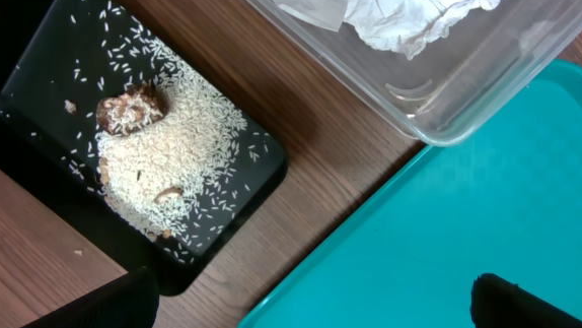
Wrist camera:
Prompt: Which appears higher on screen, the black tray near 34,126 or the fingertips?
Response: The black tray near 34,126

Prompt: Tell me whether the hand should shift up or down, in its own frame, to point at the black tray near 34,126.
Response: Down

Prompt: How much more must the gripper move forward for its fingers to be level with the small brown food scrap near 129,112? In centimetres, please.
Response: 20.6 cm

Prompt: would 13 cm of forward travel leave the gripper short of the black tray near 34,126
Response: Yep

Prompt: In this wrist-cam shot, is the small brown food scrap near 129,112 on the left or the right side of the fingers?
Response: Left

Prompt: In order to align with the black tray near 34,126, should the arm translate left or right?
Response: Left

